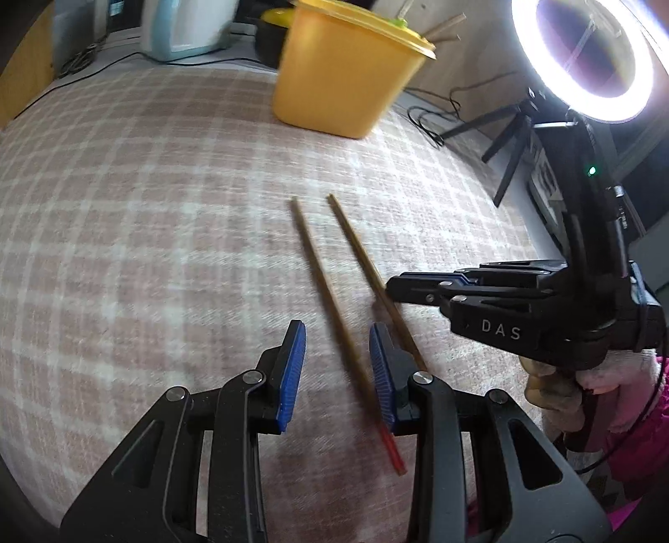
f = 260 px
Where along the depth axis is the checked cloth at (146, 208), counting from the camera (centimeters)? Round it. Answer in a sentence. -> Measured from the camera, the checked cloth at (146, 208) is 15 centimeters away.
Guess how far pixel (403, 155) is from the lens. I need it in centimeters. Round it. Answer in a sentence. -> The distance from the camera to pixel (403, 155) is 30 centimeters.
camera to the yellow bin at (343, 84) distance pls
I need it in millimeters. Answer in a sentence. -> The camera sees the yellow bin at (343, 84) at a depth of 203 millimeters.
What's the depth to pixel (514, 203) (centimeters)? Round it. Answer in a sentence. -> The distance from the camera to pixel (514, 203) is 40 centimeters.
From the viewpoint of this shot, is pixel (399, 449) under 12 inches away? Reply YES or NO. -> YES
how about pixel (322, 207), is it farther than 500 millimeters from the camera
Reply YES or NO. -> NO
